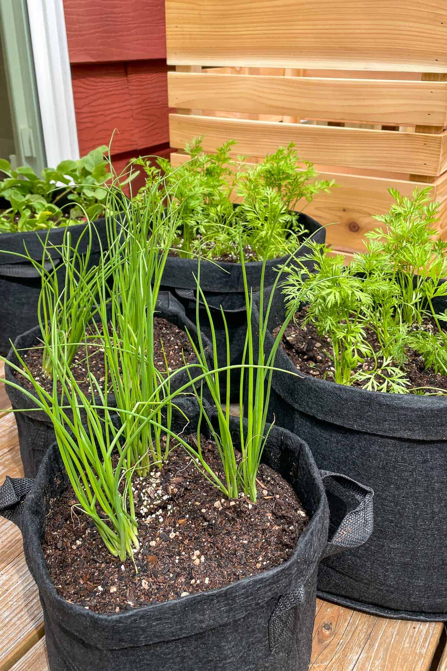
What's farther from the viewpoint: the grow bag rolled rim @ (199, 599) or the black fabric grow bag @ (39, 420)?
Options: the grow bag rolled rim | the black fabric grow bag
the black fabric grow bag
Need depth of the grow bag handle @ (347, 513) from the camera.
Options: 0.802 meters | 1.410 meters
0.802 meters
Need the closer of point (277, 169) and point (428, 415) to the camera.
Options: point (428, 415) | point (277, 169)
point (428, 415)
